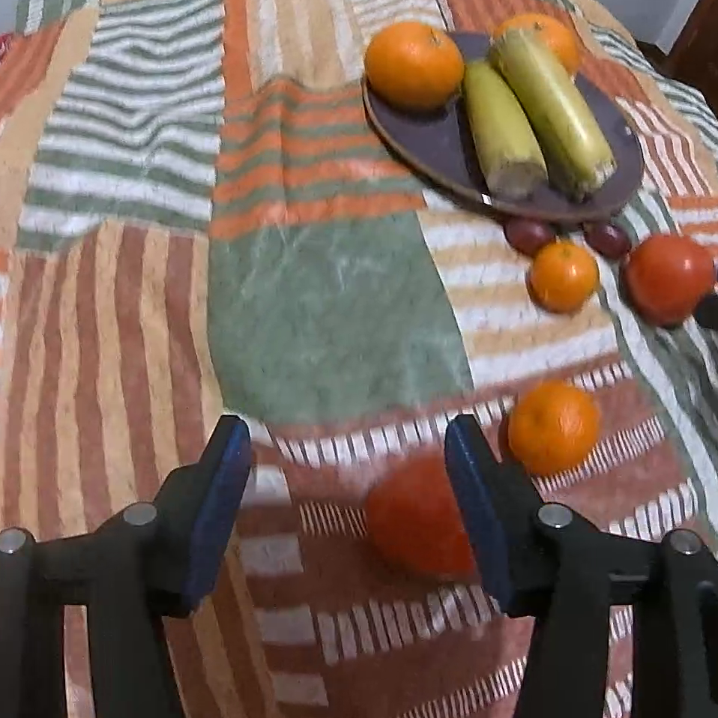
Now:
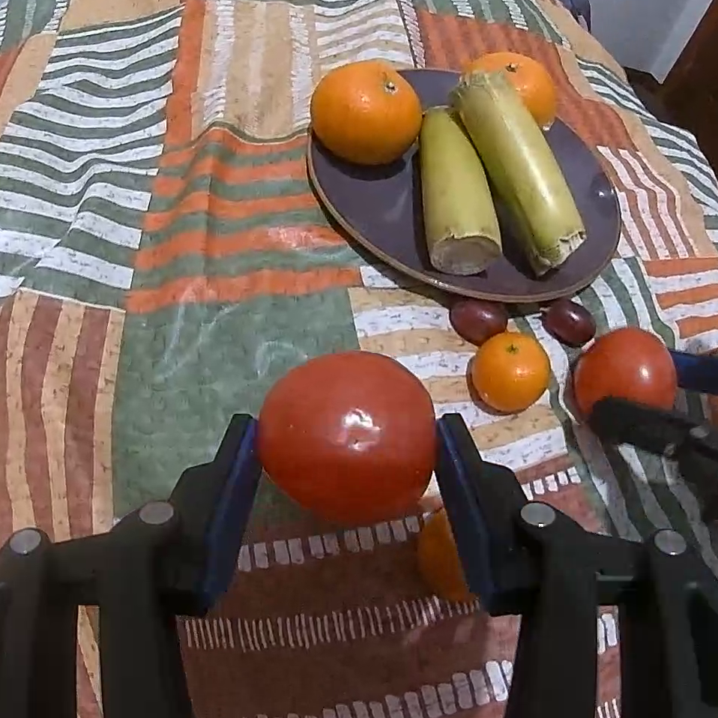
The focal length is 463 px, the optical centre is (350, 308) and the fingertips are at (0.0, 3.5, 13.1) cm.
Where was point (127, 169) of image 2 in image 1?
[193, 119]
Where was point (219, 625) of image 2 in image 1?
[331, 511]
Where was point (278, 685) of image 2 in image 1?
[386, 572]
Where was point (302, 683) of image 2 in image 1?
[405, 572]
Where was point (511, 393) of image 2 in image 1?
[567, 292]
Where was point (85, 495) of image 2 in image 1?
[194, 395]
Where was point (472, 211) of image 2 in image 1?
[520, 141]
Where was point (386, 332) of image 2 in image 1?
[453, 246]
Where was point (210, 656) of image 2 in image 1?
[326, 545]
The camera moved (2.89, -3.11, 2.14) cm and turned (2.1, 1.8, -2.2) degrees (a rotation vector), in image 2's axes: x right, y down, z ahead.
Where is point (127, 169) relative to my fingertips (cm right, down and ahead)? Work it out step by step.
Same point in image 1: (193, 119)
Lens distortion: too large to triangulate
Depth ≈ 23.7 cm
Right of the camera ≈ -13.0 cm
Down from the camera ≈ -8.1 cm
Offset = (right, down, depth) − fingertips = (-13.0, -8.1, 23.7) − (0.0, 3.5, 13.1) = (-13.0, -11.6, 10.6) cm
Would closing now pinch that exact spot? no
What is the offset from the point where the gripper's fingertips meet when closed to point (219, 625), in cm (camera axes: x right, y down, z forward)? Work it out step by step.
Same point in image 1: (331, 511)
Lens distortion: too large to triangulate
Depth ≈ 12.7 cm
Right of the camera ≈ -4.5 cm
Down from the camera ≈ 10.9 cm
Offset = (right, down, depth) − fingertips = (-4.5, 10.9, 12.7) − (0.0, 3.5, 13.1) = (-4.5, 7.4, -0.4) cm
Would closing now pinch that exact spot? no
